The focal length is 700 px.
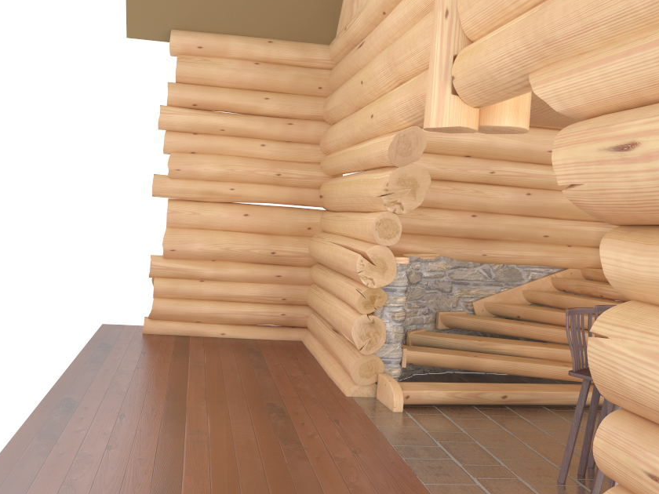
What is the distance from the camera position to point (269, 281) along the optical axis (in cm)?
1026

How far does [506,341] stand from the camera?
8281mm

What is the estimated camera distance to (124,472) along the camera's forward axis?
4.87 meters

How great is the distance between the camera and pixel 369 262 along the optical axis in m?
7.30

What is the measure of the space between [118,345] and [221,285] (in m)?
1.78

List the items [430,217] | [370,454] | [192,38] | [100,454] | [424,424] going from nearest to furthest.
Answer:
[100,454] < [370,454] < [424,424] < [430,217] < [192,38]

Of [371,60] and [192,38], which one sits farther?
[192,38]

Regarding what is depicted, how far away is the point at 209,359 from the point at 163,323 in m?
1.69

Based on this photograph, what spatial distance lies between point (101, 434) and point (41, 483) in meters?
1.03

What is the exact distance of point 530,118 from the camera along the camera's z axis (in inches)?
283

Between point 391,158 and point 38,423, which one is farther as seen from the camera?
point 391,158

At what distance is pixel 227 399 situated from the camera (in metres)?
6.92

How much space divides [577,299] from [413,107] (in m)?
3.93

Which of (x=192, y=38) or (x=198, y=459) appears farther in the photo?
(x=192, y=38)

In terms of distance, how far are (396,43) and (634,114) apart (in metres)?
3.81

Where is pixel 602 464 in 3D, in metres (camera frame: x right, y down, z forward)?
(1.13, 0.90, 2.96)

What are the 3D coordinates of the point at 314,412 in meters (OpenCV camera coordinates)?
(-0.15, 1.59, 6.73)

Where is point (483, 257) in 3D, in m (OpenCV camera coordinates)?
(1.95, 0.13, 8.88)

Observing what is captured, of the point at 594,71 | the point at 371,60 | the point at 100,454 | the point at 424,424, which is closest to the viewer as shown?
the point at 594,71

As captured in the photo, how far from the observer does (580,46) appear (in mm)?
3420

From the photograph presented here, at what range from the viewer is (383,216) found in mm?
7140

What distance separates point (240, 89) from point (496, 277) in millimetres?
4464

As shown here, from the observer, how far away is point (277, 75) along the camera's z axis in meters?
9.97
